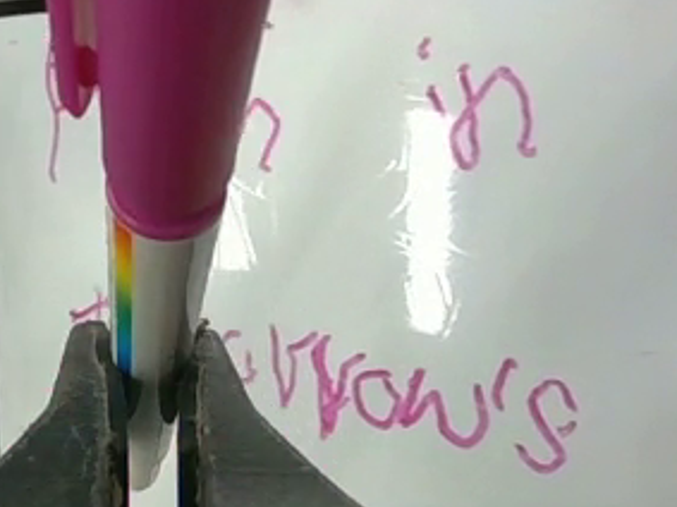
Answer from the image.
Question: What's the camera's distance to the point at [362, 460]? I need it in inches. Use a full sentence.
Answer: The point at [362, 460] has a depth from the camera of 10.6 inches.

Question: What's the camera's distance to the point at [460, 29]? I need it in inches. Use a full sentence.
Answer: The point at [460, 29] has a depth from the camera of 9.4 inches.

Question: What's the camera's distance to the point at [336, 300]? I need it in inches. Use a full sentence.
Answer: The point at [336, 300] has a depth from the camera of 10.5 inches.

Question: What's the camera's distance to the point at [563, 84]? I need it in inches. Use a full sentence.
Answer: The point at [563, 84] has a depth from the camera of 9.1 inches.

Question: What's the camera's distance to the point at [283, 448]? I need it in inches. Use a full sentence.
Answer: The point at [283, 448] has a depth from the camera of 3.8 inches.

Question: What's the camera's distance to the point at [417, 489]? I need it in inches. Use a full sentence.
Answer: The point at [417, 489] has a depth from the camera of 10.4 inches.

